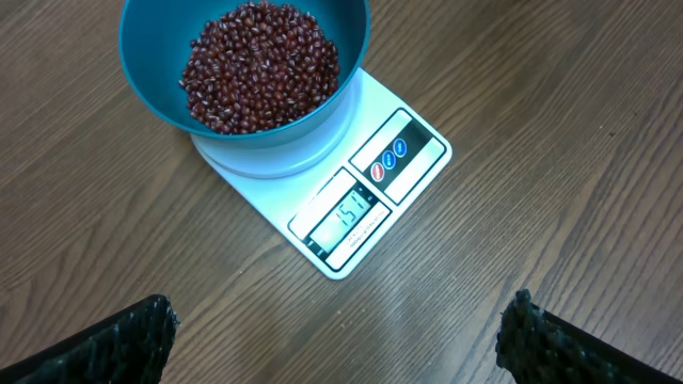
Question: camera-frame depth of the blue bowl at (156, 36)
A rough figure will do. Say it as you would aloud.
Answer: Twenty-six centimetres

